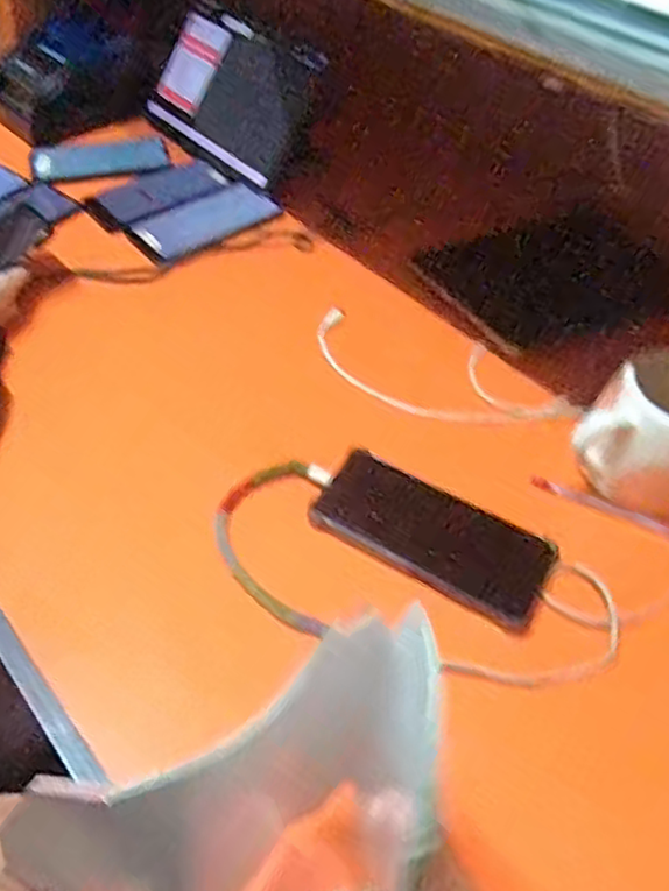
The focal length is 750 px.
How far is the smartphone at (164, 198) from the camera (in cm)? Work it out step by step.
Opposite edges: (94, 218), (214, 168)
Actual size across the line of sight ~ 14.7 cm
Size in the image = sqrt((214 - 94)**2 + (218 - 168)**2) = 130 px
Depth = focal length * actual size / size in the image = 750 * 14.7 / 130 = 84.8 cm
